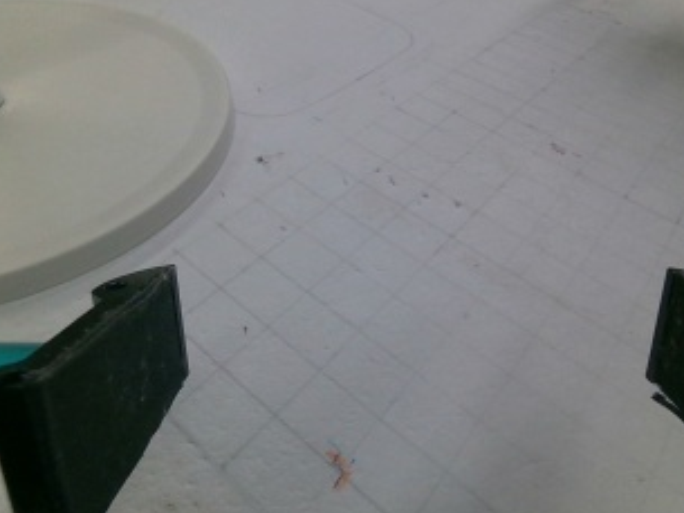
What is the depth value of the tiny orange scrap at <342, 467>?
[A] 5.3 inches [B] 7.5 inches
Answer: [A] 5.3 inches
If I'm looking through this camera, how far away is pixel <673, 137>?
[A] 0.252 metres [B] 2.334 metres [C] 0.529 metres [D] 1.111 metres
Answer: [A] 0.252 metres
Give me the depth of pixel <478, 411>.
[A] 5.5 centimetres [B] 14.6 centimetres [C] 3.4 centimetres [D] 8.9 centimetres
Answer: [B] 14.6 centimetres
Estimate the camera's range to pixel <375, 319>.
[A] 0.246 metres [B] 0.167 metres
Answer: [B] 0.167 metres
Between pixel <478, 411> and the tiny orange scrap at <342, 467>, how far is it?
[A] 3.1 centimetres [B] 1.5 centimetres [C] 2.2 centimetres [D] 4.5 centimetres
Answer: [D] 4.5 centimetres
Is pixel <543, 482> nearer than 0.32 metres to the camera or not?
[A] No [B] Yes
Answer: [B] Yes
